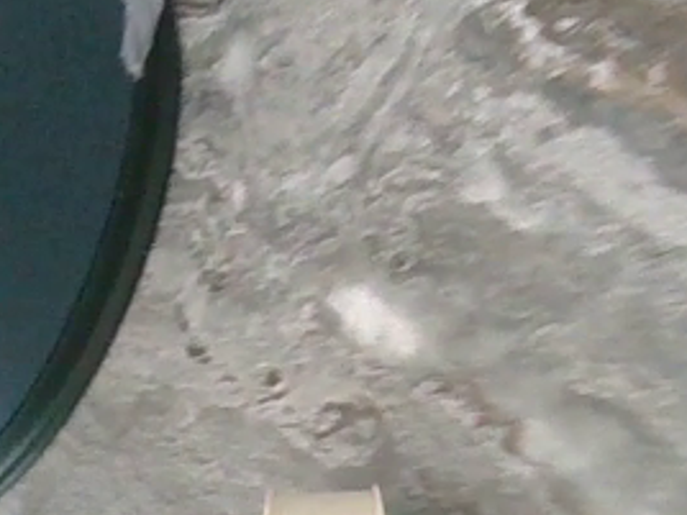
What's the as-the-crow-flies distance from the point at (439, 485) to the point at (406, 280)? [centimetres] Leave out the unit.
4.8
Which lies at the greater depth: the point at (439, 485) or the point at (142, 32)?
point at (142, 32)
Kindly provide the distance between the point at (549, 349) and the point at (660, 32). [centimetres] Leave out the unit.
6.7
Estimate, in the real 3D scene, the distance from the point at (67, 308) to the point at (142, 32). [centimetres] Leave out the unit.
9.2
How far off is the point at (498, 249) from whoever took this picture? [centimetres] Leave out the unit.
21.3
Compute the depth of the point at (549, 349) in camera coordinates. [centimetres] Leave out the unit.
19.6
depth of the point at (660, 32)
[centimetres] Leave out the unit.
20.1
